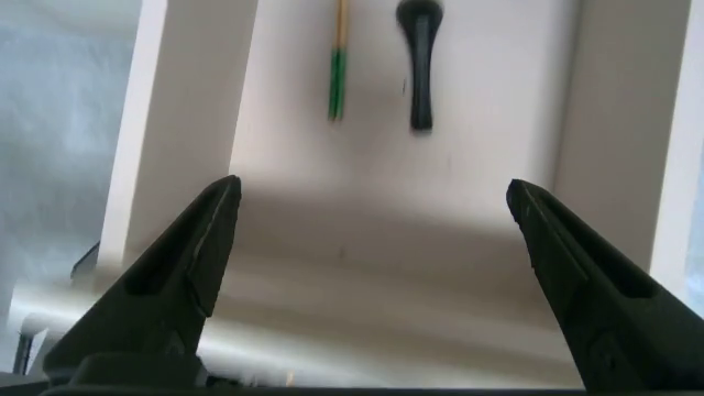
Relative to the camera, is the spot at (24,200) farther off than the spot at (661,138)? Write 1 for yes and 0 for no.
Answer: 1
Does the spot at (331,253) lie farther from the camera than the spot at (631,19)? Write 1 for yes and 0 for no.
Answer: 1
Need the farther of the spot at (283,120) and the spot at (315,340) from the camera.
Answer: Of the spot at (283,120) and the spot at (315,340), the one with the larger depth is the spot at (283,120).
